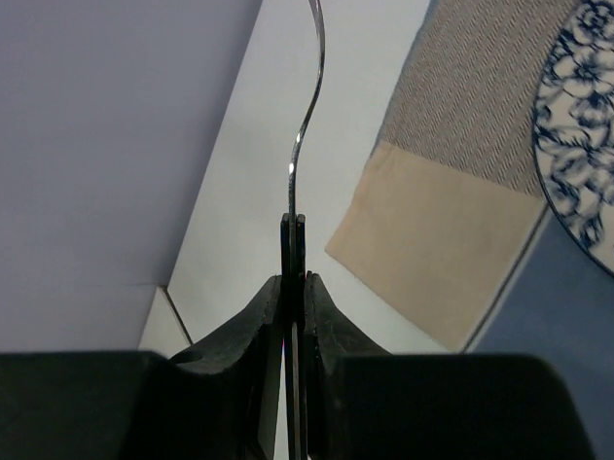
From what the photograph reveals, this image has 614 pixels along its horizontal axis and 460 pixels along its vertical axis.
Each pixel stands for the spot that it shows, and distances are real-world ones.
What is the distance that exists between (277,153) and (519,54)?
26.7cm

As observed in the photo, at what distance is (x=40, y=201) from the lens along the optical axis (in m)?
0.526

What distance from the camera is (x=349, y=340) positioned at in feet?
0.272

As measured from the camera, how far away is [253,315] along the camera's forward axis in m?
0.101

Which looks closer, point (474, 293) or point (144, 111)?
point (474, 293)

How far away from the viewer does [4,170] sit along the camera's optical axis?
0.491m

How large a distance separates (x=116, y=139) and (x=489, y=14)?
483 millimetres

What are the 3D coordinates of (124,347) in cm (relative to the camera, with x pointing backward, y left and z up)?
(-69.9, 33.5, -21.6)

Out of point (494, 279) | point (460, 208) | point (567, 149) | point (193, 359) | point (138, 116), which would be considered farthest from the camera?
point (138, 116)

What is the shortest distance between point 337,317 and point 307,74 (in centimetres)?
38.2

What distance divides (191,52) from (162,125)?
11.1 centimetres

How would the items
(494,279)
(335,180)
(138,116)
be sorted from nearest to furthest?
(494,279), (335,180), (138,116)

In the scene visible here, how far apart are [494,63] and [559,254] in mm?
132

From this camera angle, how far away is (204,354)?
0.245ft

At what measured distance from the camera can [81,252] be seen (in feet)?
1.917

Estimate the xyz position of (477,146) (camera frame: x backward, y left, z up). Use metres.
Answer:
(-0.253, -0.112, 0.055)

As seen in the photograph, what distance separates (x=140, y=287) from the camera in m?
0.662

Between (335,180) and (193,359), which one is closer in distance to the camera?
(193,359)

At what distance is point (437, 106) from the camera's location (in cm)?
28.3

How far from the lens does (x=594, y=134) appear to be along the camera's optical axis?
0.199 m

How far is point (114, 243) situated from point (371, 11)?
0.494 meters

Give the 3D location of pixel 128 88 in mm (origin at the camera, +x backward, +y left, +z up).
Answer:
(-520, 242, 191)

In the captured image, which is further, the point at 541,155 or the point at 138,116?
the point at 138,116
